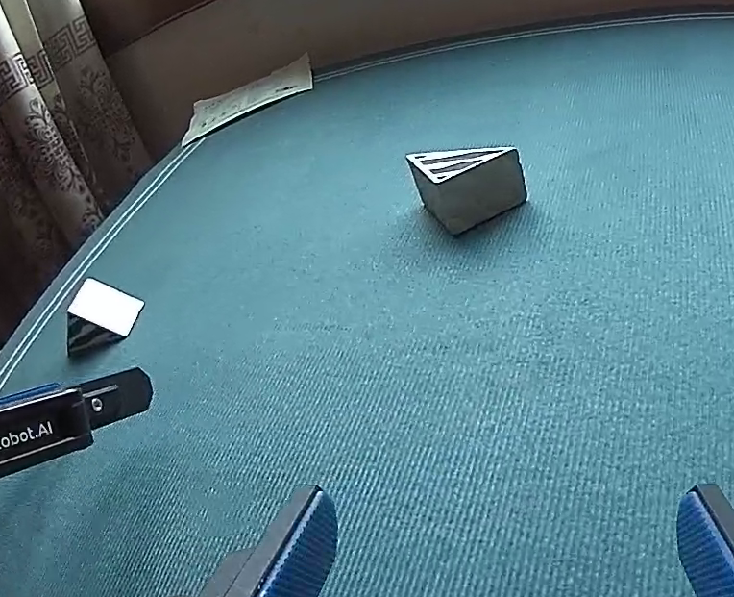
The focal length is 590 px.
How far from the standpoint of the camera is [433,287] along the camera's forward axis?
0.831 ft

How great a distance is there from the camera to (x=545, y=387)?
19.0 cm

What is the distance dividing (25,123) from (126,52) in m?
0.17

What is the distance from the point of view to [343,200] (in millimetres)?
347

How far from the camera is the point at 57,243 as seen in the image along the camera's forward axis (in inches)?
31.20

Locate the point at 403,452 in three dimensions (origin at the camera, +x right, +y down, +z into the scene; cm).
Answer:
(1.1, 5.1, 19.4)

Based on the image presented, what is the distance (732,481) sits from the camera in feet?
0.45

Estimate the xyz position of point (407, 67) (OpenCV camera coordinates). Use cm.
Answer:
(2.9, -20.6, 50.4)

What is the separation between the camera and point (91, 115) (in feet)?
2.42

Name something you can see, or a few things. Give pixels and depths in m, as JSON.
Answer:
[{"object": "grey wedge", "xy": [470, 186], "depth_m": 0.265}]

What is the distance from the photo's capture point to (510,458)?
0.17 metres

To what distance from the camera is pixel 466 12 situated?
540 mm

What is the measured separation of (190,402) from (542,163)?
21.2 cm

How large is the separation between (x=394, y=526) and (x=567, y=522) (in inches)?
2.10

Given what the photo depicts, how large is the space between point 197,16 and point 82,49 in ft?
0.61

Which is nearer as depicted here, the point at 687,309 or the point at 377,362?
the point at 687,309

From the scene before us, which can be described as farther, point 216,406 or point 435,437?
point 216,406
